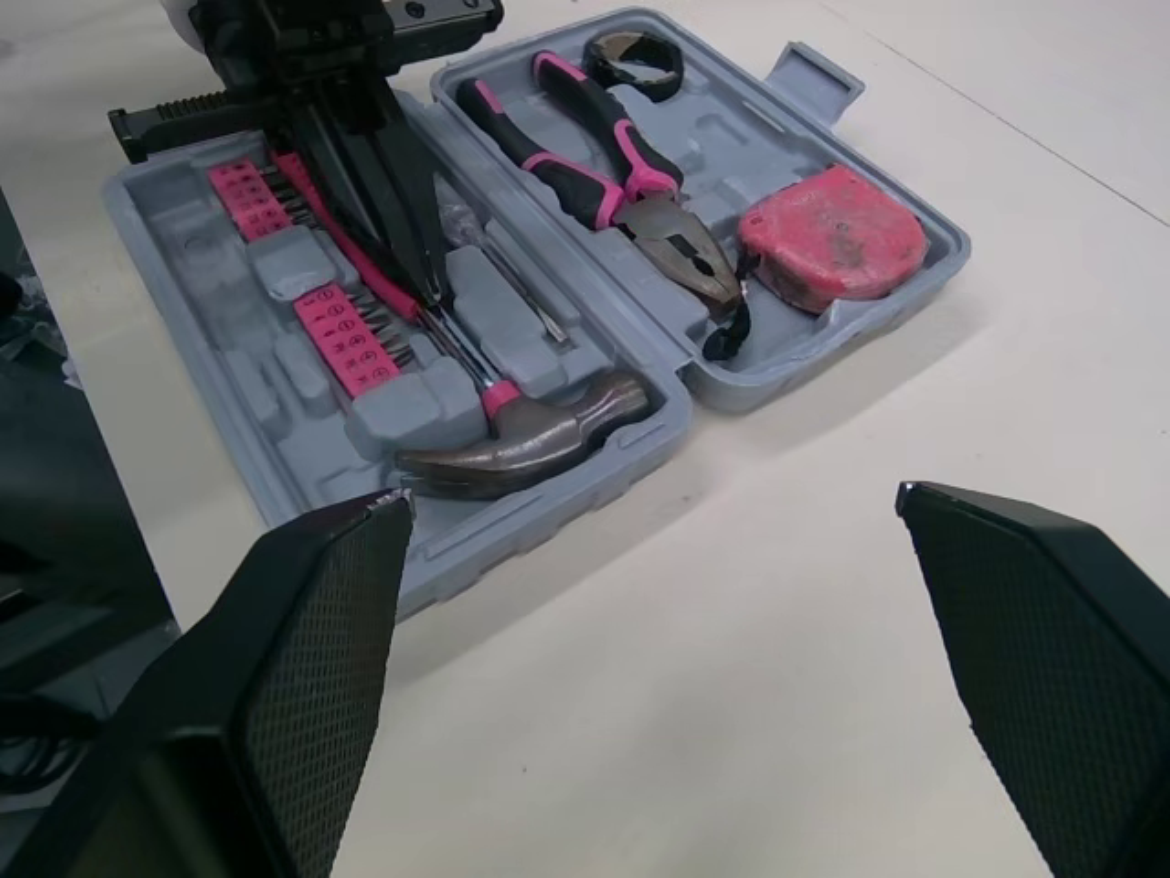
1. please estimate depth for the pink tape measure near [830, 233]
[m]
0.255 metres
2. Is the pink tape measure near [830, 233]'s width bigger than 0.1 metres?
no
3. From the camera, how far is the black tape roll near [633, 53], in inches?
13.3 inches
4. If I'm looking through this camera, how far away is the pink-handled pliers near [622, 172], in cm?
27.9 centimetres
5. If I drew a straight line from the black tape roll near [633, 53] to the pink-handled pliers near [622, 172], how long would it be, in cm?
9.7 centimetres
